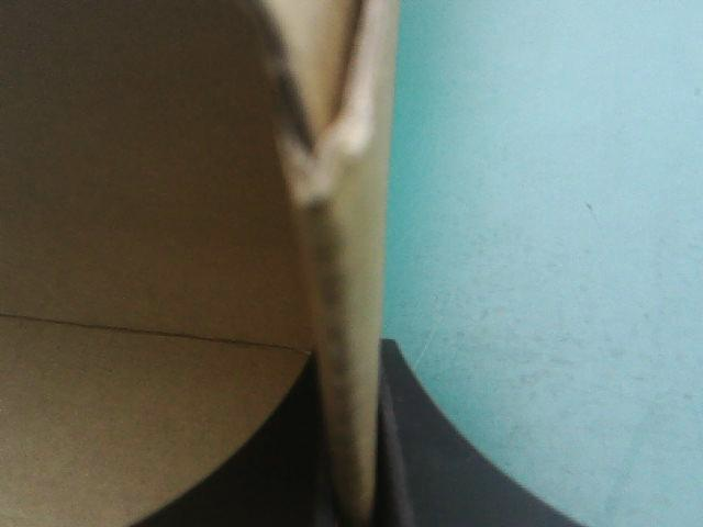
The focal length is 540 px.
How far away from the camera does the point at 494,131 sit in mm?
273

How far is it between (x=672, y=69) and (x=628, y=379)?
15.6cm

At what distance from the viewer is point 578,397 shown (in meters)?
0.199

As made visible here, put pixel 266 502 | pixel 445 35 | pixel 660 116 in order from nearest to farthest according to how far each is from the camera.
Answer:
pixel 266 502 < pixel 660 116 < pixel 445 35

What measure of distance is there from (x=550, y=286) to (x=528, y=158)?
6.8 centimetres

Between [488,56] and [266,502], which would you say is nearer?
[266,502]

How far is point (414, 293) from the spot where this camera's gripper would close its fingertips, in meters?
0.119

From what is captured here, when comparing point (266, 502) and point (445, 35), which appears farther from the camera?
point (445, 35)

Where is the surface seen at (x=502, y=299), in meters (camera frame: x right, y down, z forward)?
(0.063, 0.026, 0.226)

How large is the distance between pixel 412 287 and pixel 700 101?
0.513ft

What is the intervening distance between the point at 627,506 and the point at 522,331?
0.221 feet

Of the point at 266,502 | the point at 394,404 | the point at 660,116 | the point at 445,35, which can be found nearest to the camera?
the point at 266,502

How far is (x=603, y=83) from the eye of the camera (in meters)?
0.269

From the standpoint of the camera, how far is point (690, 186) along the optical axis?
0.230 meters

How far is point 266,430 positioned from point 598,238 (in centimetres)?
18.9

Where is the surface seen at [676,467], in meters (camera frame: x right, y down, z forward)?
(0.107, 0.075, 0.180)

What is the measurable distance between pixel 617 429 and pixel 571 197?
0.100 metres

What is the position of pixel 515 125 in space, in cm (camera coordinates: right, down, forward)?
(8.2, -5.6, 27.1)

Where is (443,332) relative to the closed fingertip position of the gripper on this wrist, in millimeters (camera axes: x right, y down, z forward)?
(37, 7, 103)

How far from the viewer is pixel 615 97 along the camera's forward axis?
263mm

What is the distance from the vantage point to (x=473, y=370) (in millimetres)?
214

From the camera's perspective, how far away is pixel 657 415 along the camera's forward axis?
0.620ft

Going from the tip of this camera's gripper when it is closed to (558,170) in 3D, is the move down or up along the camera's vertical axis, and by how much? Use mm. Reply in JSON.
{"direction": "up", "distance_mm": 63}

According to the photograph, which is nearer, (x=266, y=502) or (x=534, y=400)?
(x=266, y=502)

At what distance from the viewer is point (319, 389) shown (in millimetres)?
96

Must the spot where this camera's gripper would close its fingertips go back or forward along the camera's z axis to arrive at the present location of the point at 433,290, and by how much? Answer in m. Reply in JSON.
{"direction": "forward", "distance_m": 0.114}

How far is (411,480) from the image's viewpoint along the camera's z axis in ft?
0.228
